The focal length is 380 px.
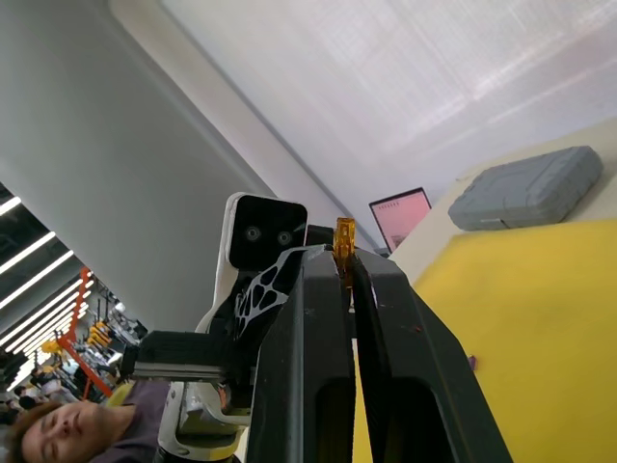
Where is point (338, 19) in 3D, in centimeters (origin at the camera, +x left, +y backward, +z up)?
(-8.7, -108.7, 60.7)

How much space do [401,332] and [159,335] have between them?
0.106m

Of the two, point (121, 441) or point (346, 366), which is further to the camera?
point (121, 441)

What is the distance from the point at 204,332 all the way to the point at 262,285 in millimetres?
46

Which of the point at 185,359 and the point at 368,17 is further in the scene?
the point at 368,17

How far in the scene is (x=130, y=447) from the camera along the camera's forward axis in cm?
89.9

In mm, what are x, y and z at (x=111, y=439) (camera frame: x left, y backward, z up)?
(470, -923, -489)

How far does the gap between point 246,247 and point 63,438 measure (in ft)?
3.319

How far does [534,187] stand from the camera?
0.534 m

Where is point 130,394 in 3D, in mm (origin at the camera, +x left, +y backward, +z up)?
(458, -996, -414)

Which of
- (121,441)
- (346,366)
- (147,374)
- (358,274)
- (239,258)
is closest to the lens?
(346,366)

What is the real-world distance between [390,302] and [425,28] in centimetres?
101.3

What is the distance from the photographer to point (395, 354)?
6.2 centimetres

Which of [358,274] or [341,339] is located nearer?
[341,339]

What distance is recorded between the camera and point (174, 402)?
0.240 m

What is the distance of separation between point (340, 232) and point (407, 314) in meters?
0.035

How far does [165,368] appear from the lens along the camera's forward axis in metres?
0.136

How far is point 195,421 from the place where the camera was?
0.755 feet

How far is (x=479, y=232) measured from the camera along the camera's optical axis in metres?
0.590

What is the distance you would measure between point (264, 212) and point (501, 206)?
18.37 inches

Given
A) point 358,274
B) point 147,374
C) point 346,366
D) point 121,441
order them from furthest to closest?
point 121,441 → point 147,374 → point 358,274 → point 346,366

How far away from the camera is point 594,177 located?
0.527 meters

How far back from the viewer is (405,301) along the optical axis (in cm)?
7.2
